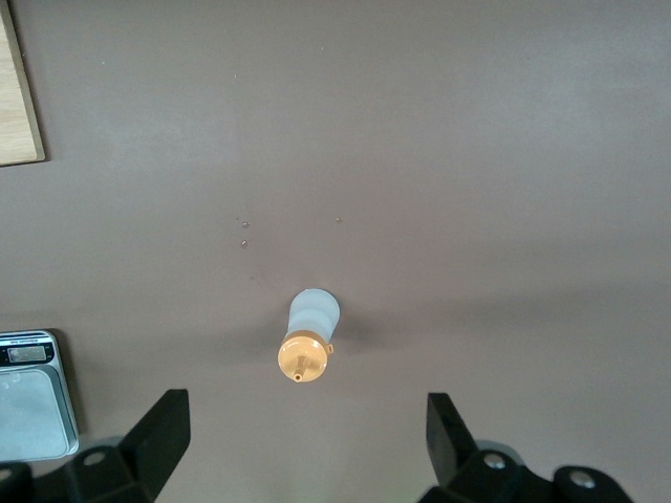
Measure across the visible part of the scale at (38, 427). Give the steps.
Real size: about 19.8 cm
Edge pixels: (39, 330), (39, 459)
Size in pixels = 459 - 330 = 129 px
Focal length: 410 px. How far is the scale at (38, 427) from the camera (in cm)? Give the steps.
Distance from the camera = focal length * real size / size in pixels = 410 * 19.8 / 129 = 62.9 cm
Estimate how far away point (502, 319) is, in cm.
58.1
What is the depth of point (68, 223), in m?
0.572
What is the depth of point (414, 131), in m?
0.534
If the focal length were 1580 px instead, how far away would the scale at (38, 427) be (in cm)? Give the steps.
Distance from the camera = focal length * real size / size in pixels = 1580 * 19.8 / 129 = 242.5 cm
